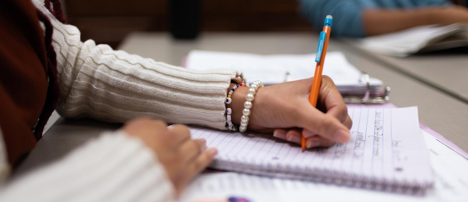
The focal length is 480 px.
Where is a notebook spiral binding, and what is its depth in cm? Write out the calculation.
Location: (318, 176)
Endpoints: (212, 163), (431, 185)
Apparent size = sqrt((431 - 212)**2 + (185 - 163)**2) = 220 px
Physical size ~ 20.3 cm
Distance = focal length * physical size / apparent size = 480 * 20.3 / 220 = 44.3 cm
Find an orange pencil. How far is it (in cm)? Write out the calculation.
Location: (319, 64)
Endpoints: (303, 151), (329, 15)
Apparent size = sqrt((329 - 303)**2 + (151 - 15)**2) = 138 px
Physical size ~ 15.0 cm
Distance = focal length * physical size / apparent size = 480 * 15.0 / 138 = 52.2 cm
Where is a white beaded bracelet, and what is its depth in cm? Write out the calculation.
Location: (249, 105)
Endpoints: (240, 131), (256, 80)
Apparent size = sqrt((256 - 240)**2 + (131 - 80)**2) = 53 px
Physical size ~ 5.8 cm
Distance = focal length * physical size / apparent size = 480 * 5.8 / 53 = 52.5 cm
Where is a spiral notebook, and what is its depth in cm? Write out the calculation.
Location: (345, 163)
Endpoints: (192, 137), (426, 153)
Apparent size = sqrt((426 - 192)**2 + (153 - 137)**2) = 235 px
Physical size ~ 22.9 cm
Distance = focal length * physical size / apparent size = 480 * 22.9 / 235 = 46.8 cm
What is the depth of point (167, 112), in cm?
56.0
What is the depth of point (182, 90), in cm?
55.8
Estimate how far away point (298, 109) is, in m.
0.483
